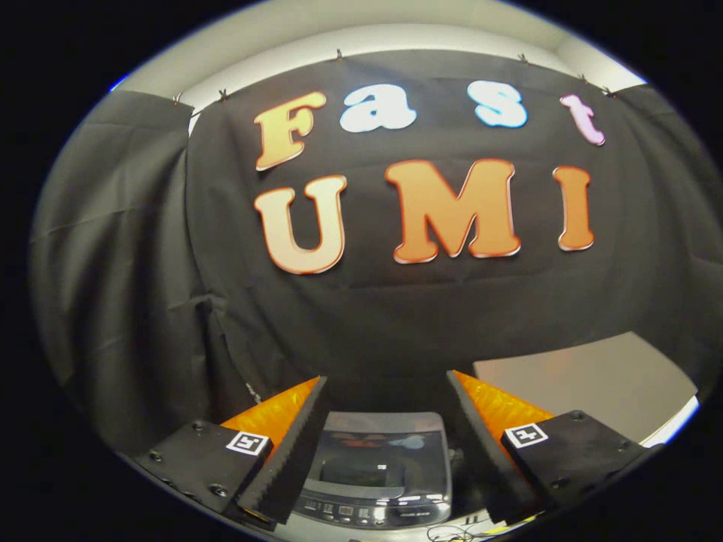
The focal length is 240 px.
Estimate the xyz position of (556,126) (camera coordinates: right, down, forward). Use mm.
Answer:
(642, -586, 457)

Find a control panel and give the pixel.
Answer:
(370, 514)

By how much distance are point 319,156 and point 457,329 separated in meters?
0.71

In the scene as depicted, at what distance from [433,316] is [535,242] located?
0.40m

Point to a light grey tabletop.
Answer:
[596,385]

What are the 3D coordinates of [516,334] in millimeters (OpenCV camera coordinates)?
(483, 231, 627)

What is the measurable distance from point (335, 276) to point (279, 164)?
434mm

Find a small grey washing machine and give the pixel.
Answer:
(378, 467)

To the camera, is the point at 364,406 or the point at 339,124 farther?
the point at 364,406

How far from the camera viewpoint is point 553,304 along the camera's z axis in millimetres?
582

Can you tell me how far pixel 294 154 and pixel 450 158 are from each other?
1.479ft

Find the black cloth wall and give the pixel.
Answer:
[121,263]

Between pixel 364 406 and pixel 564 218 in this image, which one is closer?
pixel 564 218

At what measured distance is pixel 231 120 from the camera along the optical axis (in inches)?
23.24

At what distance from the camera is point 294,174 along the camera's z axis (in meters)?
0.65

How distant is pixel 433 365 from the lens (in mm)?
698

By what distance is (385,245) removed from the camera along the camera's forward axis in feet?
2.12

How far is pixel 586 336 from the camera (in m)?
0.56

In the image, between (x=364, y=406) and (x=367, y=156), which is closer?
(x=367, y=156)

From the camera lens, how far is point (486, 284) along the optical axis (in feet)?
2.03

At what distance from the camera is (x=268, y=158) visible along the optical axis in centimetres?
63.9
